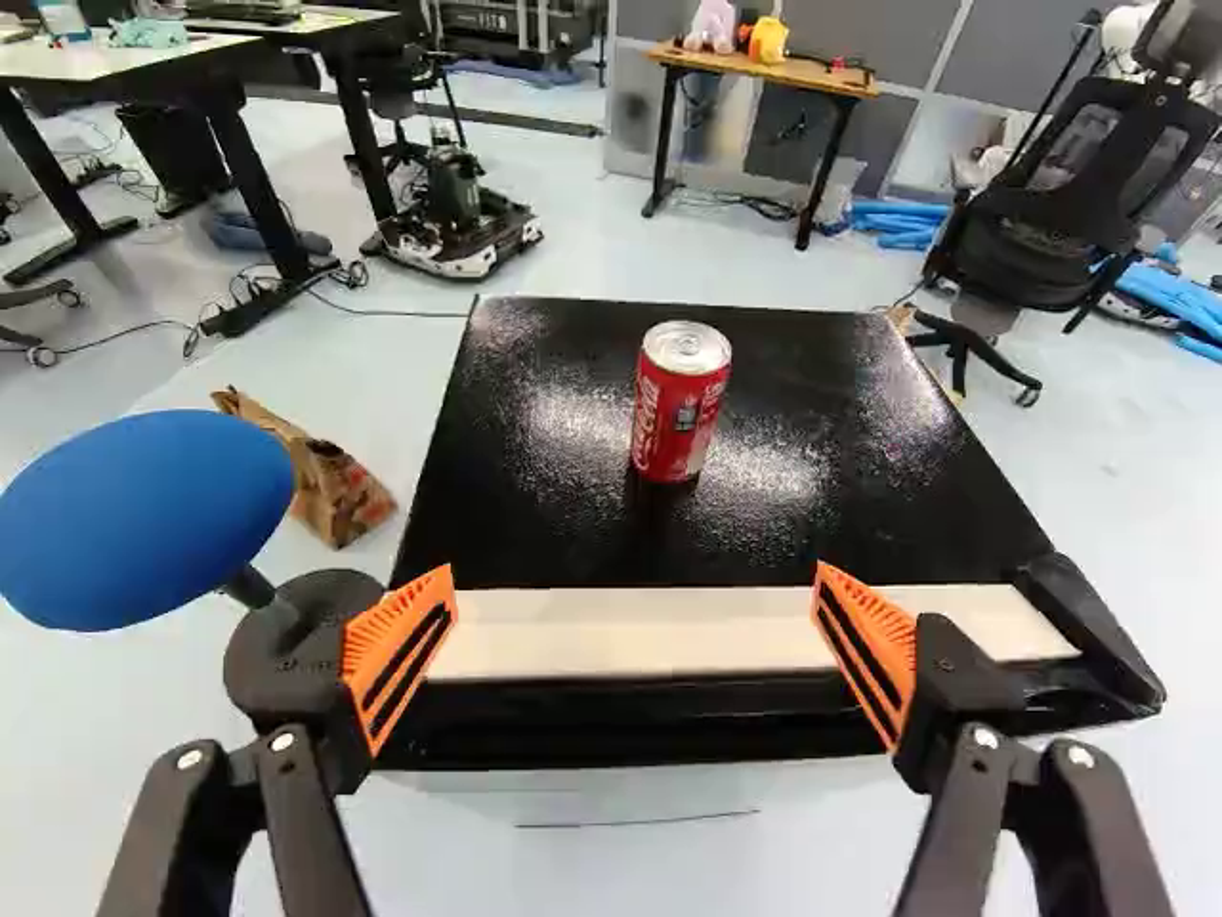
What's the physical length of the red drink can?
11.5 cm
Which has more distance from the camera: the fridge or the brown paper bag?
The brown paper bag
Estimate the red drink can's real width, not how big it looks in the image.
5.3 cm
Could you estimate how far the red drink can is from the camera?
27.8 cm
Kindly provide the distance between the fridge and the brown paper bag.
93.0 cm
